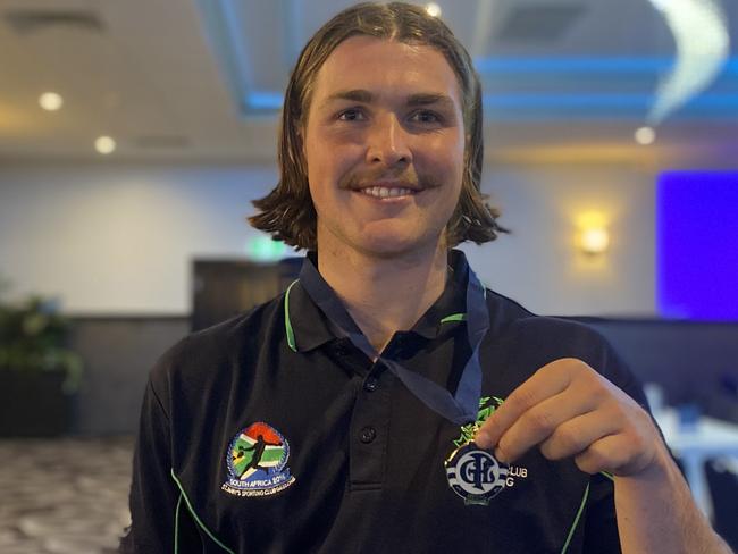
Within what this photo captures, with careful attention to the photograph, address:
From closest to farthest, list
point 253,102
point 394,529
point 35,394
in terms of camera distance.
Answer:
1. point 394,529
2. point 253,102
3. point 35,394

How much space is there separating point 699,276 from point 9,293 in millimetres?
6095

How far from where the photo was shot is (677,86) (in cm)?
527

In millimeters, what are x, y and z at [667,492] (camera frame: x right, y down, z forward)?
(288, 208, 771)

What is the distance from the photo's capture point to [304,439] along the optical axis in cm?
90

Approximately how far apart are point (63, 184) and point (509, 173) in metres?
4.14

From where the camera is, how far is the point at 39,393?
23.2 feet

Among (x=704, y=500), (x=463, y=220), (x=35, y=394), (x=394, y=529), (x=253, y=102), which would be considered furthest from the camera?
(x=35, y=394)

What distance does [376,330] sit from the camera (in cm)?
97

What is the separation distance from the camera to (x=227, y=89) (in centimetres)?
505

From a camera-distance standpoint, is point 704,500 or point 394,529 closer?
point 394,529

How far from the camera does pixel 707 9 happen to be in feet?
13.9

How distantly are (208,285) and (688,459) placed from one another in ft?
8.33

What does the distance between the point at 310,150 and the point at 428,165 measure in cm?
15

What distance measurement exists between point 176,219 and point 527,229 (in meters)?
3.23

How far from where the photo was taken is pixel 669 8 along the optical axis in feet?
13.6

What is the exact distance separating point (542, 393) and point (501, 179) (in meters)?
6.57

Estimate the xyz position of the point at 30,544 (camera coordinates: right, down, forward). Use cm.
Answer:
(-176, 139, 413)

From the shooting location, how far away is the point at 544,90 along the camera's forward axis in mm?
5418

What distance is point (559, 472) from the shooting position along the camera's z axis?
0.90 m

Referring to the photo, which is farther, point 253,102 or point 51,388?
point 51,388

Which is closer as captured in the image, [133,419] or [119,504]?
[119,504]

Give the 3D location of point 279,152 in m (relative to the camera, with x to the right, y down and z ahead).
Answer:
(-0.13, -0.18, 1.12)
